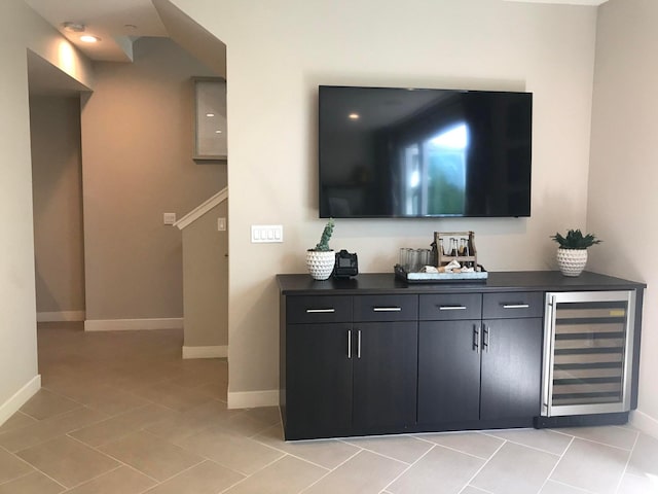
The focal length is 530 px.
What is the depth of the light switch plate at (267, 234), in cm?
338.5
